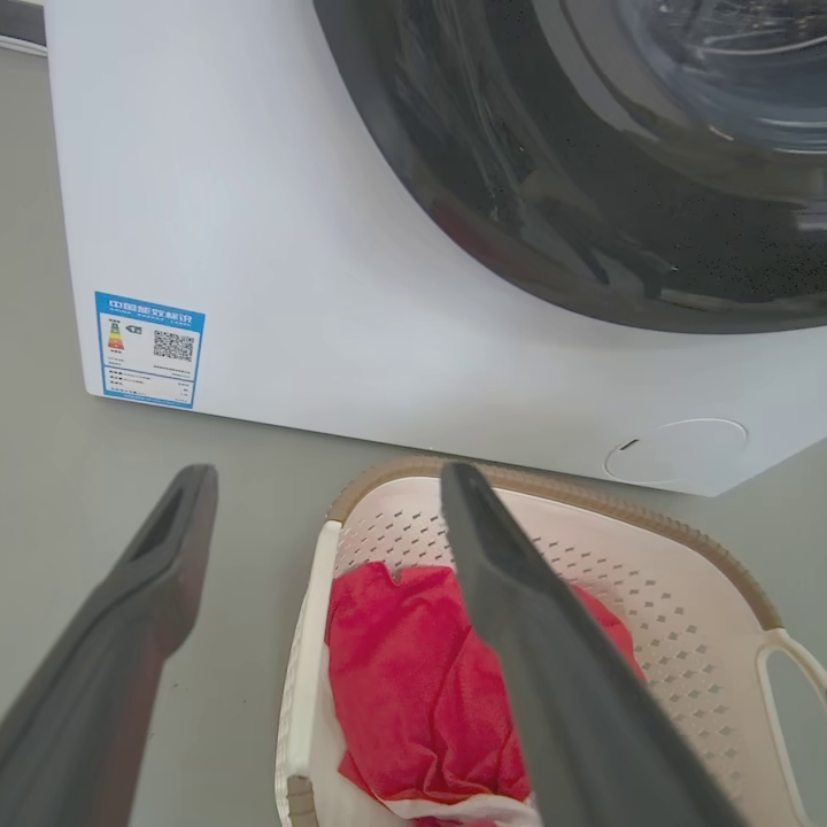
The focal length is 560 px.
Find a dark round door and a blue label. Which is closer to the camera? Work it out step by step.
Dark round door: at (636, 172), depth ≈ 27.5 cm
Blue label: at (151, 349), depth ≈ 42.1 cm
Comparison: 27.5 < 42.1
Closer: dark round door
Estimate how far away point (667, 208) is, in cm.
28.6
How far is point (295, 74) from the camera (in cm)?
27.1
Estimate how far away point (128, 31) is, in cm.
25.6
